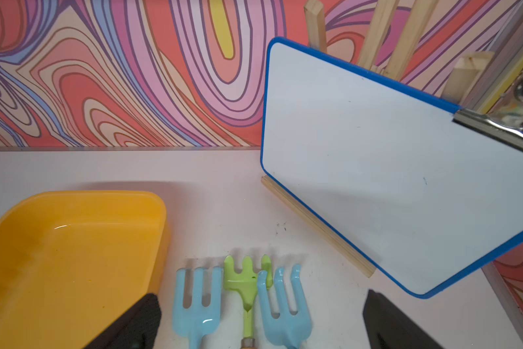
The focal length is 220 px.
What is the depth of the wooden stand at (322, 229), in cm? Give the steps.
Actual size ≈ 22.0 cm
Edges: (261, 178), (373, 273)
Apparent size = √((373 - 261)² + (273 - 178)²) = 147 px
Distance from the camera = focal length × actual size / apparent size = 220 × 22.0 / 147 = 32.9 cm
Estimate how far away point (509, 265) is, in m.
0.369
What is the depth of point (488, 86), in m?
0.394
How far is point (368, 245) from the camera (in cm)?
29.9
